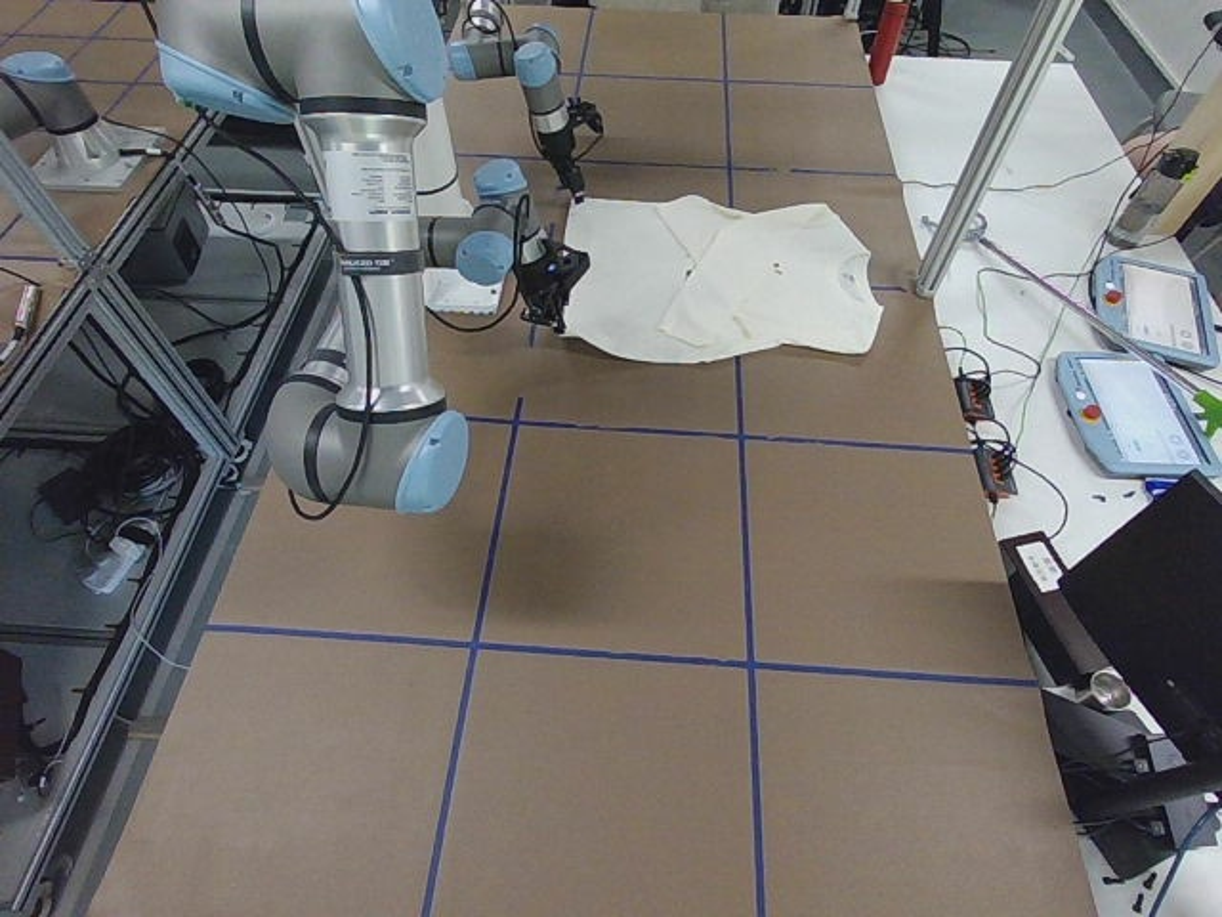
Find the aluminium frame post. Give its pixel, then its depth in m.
(1047, 35), 1.023 m
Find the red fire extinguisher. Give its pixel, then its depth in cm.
(883, 56), 205.8 cm
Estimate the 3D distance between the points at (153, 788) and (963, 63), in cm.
266.3
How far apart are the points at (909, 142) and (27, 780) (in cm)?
266.9
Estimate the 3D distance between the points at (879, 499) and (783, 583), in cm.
23.4
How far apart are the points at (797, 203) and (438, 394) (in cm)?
115.1
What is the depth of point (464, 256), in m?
0.986
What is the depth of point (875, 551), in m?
1.116
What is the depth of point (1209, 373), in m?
1.459
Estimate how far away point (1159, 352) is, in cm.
144.7
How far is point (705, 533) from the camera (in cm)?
112.9
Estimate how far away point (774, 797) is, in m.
0.910
